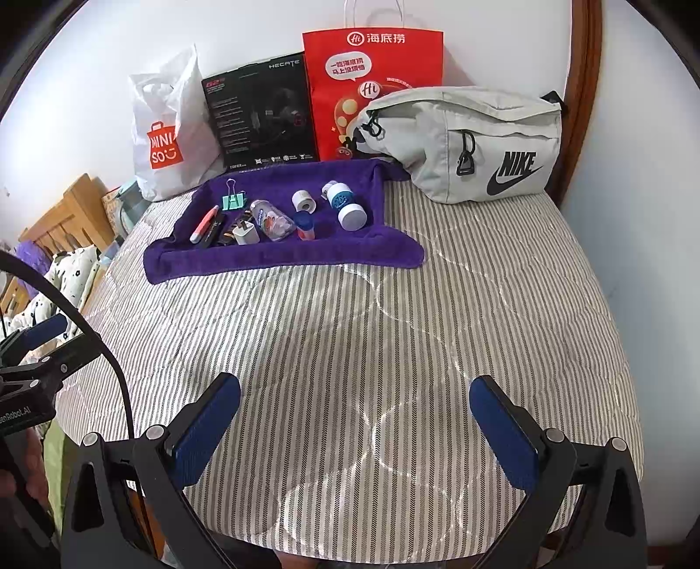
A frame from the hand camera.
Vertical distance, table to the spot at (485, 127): 13 centimetres
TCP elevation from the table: 12 centimetres
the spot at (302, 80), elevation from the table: 18 centimetres
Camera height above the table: 25 centimetres
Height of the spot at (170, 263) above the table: 2 centimetres
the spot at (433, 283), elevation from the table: 0 centimetres
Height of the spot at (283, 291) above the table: 0 centimetres
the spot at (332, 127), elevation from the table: 9 centimetres
